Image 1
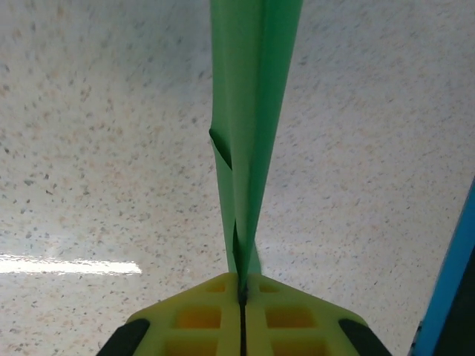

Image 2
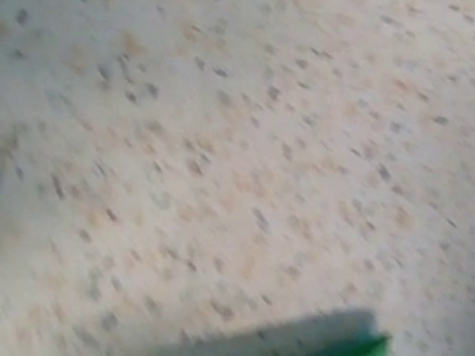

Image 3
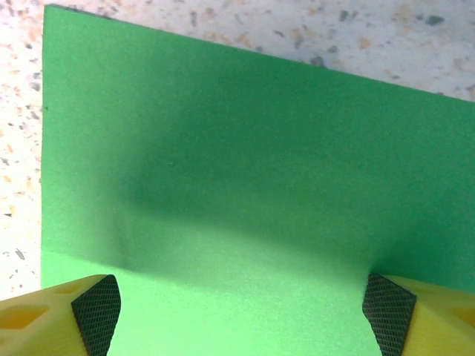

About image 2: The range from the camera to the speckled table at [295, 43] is 160 millimeters.
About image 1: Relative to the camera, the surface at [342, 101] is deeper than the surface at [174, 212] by 43 millimeters.
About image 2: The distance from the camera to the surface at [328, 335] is 180 millimeters.
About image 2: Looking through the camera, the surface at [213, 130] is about 149 millimeters away.
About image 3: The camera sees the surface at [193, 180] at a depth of 91 millimeters.
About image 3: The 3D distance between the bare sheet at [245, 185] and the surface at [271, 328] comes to 54 millimeters.
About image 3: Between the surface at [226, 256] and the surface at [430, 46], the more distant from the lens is the surface at [226, 256].
